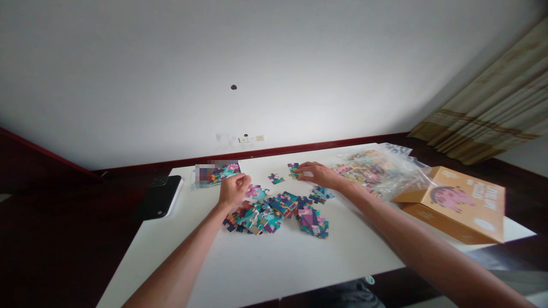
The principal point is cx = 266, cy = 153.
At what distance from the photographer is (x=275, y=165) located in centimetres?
51.9

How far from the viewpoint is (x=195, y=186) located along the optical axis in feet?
1.496

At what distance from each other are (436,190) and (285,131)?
48.61 inches

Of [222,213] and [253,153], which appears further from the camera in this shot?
[253,153]

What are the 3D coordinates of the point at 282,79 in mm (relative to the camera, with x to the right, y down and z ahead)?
(139, -868, 1177)

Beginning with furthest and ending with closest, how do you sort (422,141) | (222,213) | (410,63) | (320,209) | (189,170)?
1. (422,141)
2. (410,63)
3. (189,170)
4. (320,209)
5. (222,213)

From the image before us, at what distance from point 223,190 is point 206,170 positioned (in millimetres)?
145

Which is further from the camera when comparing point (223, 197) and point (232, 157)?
point (232, 157)

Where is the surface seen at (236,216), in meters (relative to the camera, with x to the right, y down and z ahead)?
(-0.079, 0.218, 0.347)

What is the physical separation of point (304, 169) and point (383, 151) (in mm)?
277

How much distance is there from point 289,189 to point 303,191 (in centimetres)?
4.3

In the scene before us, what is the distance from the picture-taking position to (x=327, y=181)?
359 millimetres

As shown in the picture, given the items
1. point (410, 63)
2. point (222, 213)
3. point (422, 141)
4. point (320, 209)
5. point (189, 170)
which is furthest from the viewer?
point (422, 141)

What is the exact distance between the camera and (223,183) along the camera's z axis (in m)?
0.363

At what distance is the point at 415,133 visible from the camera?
1.724 m

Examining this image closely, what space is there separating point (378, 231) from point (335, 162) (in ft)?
0.894

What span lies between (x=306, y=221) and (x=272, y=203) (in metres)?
0.097

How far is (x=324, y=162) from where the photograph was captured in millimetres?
508

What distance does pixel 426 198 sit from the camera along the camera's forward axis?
31.5cm

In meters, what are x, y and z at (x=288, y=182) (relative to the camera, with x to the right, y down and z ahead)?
(0.071, 0.127, 0.441)

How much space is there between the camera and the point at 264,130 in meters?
1.368

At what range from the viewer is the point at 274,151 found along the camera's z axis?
1.522 m

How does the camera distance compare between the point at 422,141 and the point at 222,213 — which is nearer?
the point at 222,213
